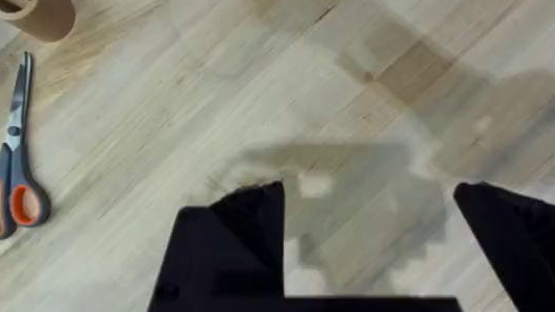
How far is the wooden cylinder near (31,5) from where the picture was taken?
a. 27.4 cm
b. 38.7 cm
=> b.
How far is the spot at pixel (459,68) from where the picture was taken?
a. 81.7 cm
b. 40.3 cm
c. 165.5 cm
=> b.
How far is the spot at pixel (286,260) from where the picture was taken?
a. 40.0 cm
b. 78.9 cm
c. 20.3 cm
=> a.
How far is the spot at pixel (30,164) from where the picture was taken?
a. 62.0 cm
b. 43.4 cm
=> b.
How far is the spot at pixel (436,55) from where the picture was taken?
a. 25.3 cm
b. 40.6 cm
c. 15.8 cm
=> b.
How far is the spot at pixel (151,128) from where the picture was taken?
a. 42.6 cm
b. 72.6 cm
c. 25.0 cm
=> a.
